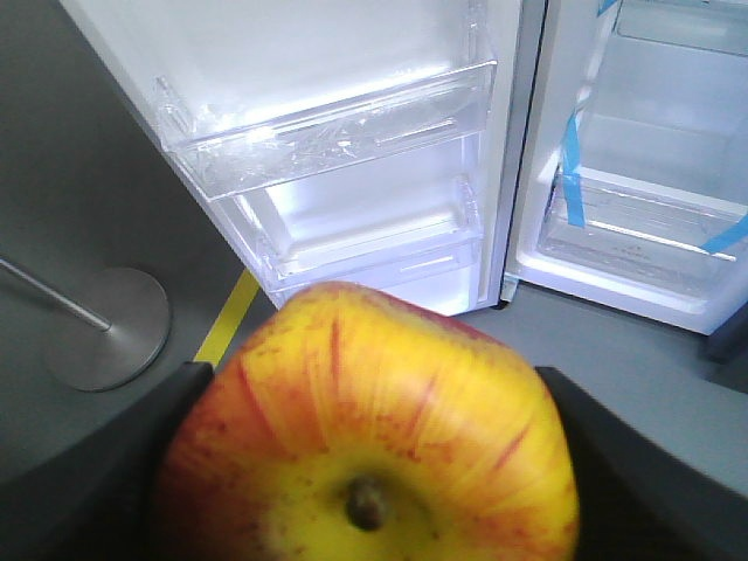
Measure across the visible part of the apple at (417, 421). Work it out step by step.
Actual span ~ 6.3 cm
Edges: (184, 421), (560, 421)
Apparent span = 560 - 184 = 376 px
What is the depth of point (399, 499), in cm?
8.8
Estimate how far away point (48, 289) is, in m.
1.054
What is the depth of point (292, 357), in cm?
9.0
